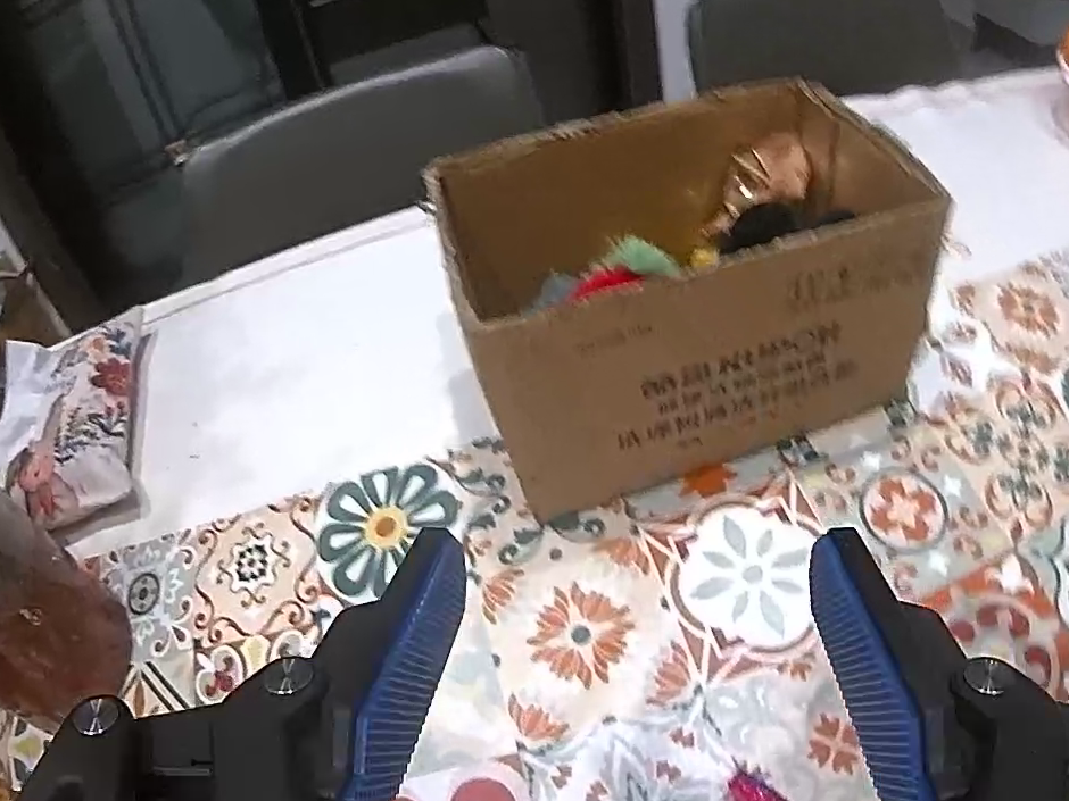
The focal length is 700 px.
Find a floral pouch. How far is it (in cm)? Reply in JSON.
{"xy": [77, 422], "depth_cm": 39.6}
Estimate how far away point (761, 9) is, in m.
0.68
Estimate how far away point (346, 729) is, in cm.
7.2
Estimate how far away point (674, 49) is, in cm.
143.8
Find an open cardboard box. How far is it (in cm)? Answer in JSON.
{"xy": [703, 353], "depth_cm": 31.6}
